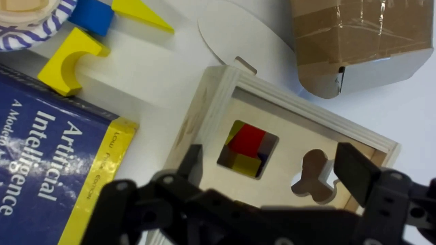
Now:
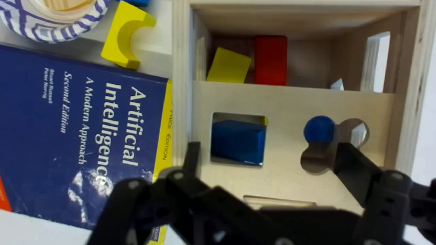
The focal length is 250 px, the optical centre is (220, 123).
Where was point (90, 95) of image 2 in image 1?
[14, 119]
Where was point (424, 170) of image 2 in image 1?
hidden
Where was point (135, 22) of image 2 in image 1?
[87, 52]
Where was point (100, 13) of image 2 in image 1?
[47, 35]
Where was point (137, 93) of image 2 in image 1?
[72, 128]
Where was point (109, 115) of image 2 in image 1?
[34, 144]
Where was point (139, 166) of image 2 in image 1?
[57, 201]
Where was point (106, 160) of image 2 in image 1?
[18, 190]
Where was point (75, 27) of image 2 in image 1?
[11, 41]
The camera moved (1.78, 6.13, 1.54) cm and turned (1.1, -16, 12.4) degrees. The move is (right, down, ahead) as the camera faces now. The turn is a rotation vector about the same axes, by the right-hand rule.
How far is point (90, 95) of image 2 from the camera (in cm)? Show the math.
Same point in image 1: (14, 119)
Lens distortion: small
Corrected for the turn = (14, 119) rotated by (-1.1, 16, -12.4) degrees = (114, 155)
Parallax in y = 155 - 95 = 60 px
Pixels from centre = 155 - 123 = 32 px
Depth = (focal length × move down - pixels from centre × move ahead) / parallax = (250 × 6.13 - 32 × 1.54) / 60 = (1532.5 - 49.28) / 60 = 1483.22 / 60 = 24.7 cm
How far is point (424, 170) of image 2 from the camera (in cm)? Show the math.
Same point in image 1: hidden, so can't triangulate
Depth by eye ≈ 26.4 cm
